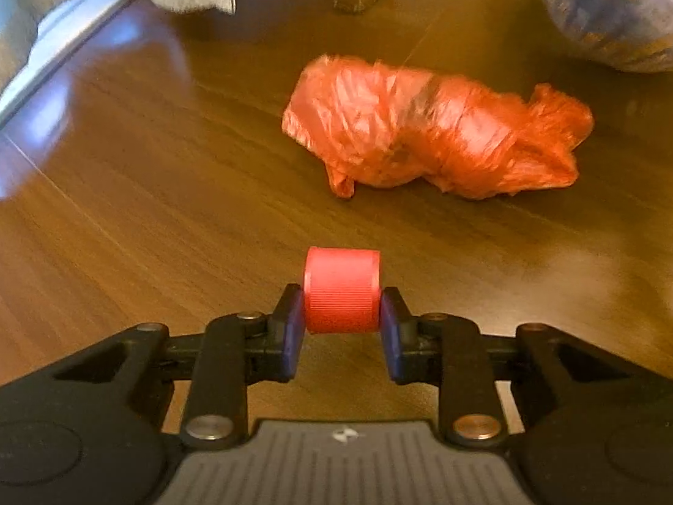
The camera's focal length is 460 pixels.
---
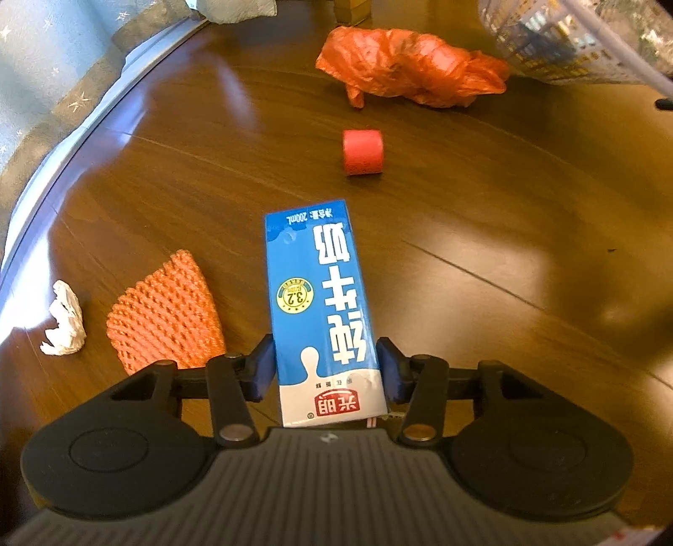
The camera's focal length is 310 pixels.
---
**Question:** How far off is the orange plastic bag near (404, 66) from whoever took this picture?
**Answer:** 0.206 metres

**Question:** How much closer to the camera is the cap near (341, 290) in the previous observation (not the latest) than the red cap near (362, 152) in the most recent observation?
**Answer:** 0.061 metres

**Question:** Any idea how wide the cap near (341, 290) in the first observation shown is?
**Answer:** 0.025 metres

